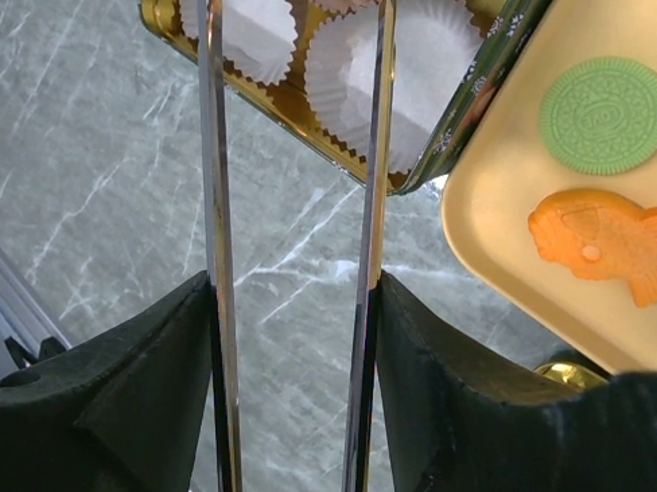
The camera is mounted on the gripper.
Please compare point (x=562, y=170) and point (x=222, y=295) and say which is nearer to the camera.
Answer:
point (x=222, y=295)
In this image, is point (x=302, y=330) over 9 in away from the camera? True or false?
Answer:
True
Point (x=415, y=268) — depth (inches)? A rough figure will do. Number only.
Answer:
11
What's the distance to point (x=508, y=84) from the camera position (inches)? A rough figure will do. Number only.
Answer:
8
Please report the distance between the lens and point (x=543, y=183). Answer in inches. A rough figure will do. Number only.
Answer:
9
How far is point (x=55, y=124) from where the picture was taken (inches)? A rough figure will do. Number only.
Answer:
16
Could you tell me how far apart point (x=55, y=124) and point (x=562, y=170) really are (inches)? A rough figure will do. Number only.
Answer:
15
